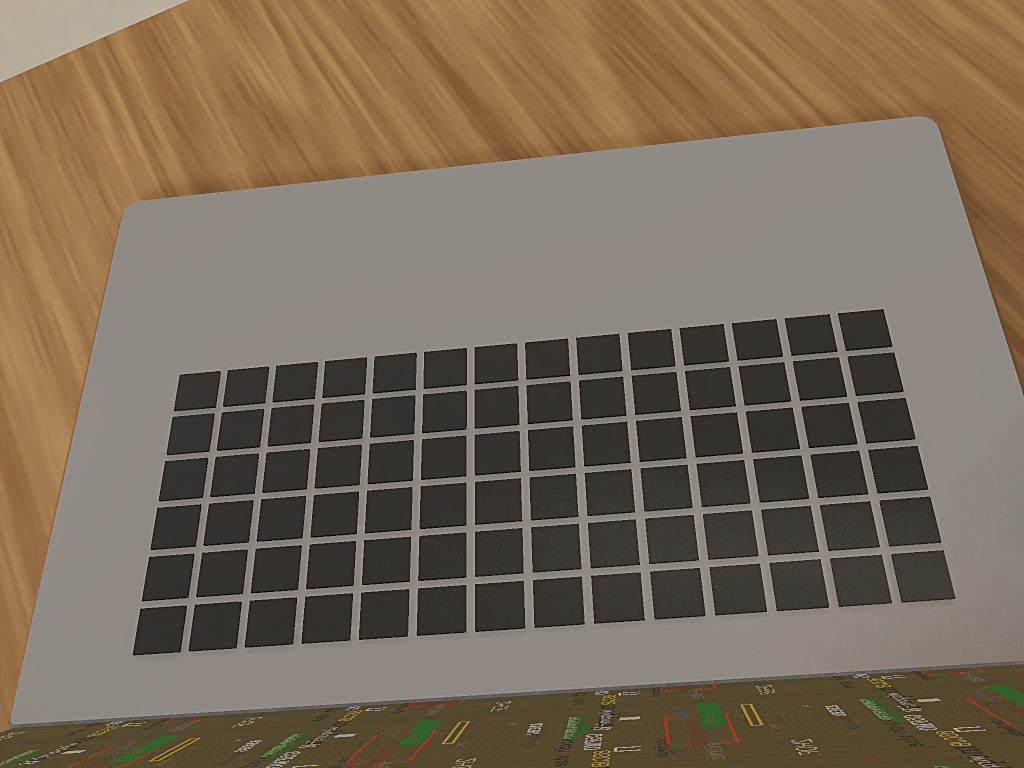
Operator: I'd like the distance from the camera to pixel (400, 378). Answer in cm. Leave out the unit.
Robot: 42.4
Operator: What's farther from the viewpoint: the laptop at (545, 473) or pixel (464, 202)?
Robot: pixel (464, 202)
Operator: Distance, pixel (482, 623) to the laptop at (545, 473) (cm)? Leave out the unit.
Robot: 5.8
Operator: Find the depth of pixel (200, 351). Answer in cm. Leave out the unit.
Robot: 44.5
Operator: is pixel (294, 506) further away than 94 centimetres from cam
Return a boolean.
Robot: False
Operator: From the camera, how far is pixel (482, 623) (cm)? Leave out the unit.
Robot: 36.8
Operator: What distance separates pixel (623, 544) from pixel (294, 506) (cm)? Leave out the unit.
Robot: 11.5
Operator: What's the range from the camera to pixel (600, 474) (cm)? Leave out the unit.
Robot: 39.1
